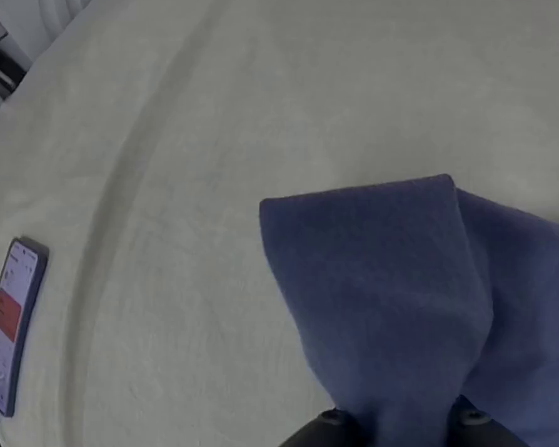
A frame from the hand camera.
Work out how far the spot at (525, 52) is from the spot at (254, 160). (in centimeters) About 24.7 cm.
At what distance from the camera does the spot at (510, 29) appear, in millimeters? 248 mm from the camera.
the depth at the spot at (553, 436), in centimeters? It's roughly 12.3 cm from the lens.
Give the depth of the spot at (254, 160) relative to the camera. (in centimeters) Around 26.2 cm.
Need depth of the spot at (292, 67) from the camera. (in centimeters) 29.4 cm, roughly.
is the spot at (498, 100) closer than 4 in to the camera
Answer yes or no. No
